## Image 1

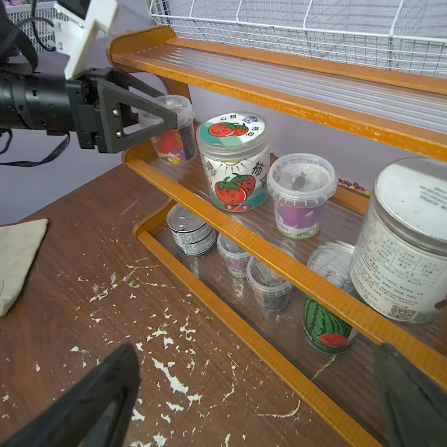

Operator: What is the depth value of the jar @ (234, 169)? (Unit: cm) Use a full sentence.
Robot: Relative to the camera, the jar @ (234, 169) sits at a depth of 27.0 cm.
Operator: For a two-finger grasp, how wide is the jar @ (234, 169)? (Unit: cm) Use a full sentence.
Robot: For the jar @ (234, 169), the width is 7.4 cm.
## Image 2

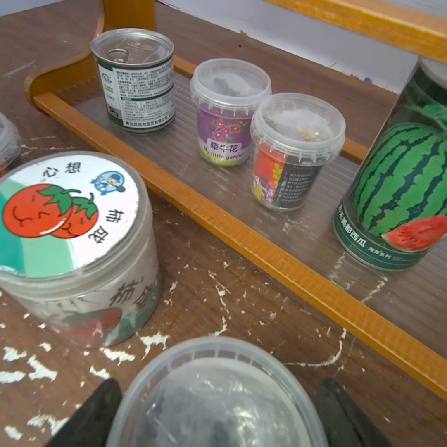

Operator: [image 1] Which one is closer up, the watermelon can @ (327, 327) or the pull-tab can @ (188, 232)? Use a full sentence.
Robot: Between the watermelon can @ (327, 327) and the pull-tab can @ (188, 232), the one closer to the camera is the watermelon can.
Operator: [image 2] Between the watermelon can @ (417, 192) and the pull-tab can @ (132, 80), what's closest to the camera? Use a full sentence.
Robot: Of the watermelon can @ (417, 192) and the pull-tab can @ (132, 80), the one in front from the camera's view is the watermelon can.
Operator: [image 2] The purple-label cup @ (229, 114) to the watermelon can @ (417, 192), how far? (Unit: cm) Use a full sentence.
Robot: The distance of the purple-label cup @ (229, 114) from the watermelon can @ (417, 192) is about 14.1 cm.
